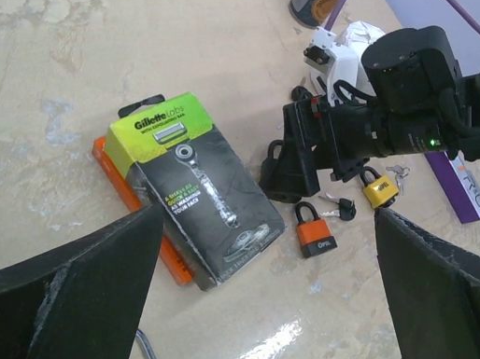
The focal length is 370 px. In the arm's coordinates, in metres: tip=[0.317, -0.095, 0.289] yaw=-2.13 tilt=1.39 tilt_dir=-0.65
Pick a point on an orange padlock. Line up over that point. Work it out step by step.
Orange padlock: pixel (315, 237)
Spot straight below the gripper: (149, 302)
Error right in the picture ~ 0.185 m
Error up in the picture ~ 0.087 m
Picture right, in the arm's axes = (cos(yaw), sin(yaw)) = (cos(-2.13), sin(-2.13)) = (-0.531, -0.848)
Picture up, in the arm's axes = (-sin(yaw), cos(yaw)) = (0.848, -0.531)
Move = error right * picture right + error up * picture up = 0.185 * (-0.531, -0.848) + 0.087 * (0.848, -0.531) = (-0.024, -0.203) m
Goal = tip + move = (0.317, -0.095) + (-0.024, -0.203) = (0.293, -0.298) m
Length of the move = sqrt((-0.024)**2 + (-0.203)**2) = 0.204 m
Lined up already (within 0.02 m)? 0.204 >= 0.02, so no
